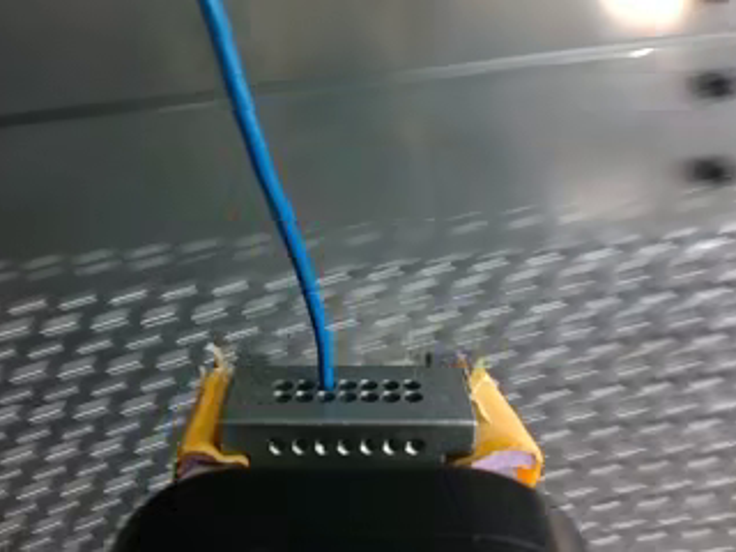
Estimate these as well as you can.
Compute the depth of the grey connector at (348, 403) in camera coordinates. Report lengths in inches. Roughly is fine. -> 4in or so.
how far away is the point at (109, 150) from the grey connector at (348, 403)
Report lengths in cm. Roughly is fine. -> Around 17cm, point to point.
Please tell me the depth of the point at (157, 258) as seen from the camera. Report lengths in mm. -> The depth is 257mm.
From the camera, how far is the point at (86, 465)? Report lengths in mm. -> The point at (86, 465) sits about 296mm away.
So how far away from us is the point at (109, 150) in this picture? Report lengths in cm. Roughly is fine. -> Around 24cm.
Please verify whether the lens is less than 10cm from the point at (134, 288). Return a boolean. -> false
